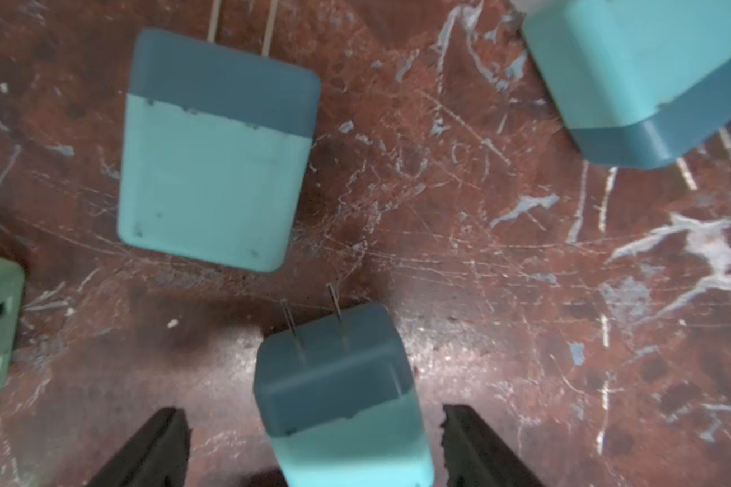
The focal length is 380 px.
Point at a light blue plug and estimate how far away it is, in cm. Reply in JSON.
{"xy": [215, 170], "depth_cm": 8.3}
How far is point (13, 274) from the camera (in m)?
0.105
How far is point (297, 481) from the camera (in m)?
0.100
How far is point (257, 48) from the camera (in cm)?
10.4
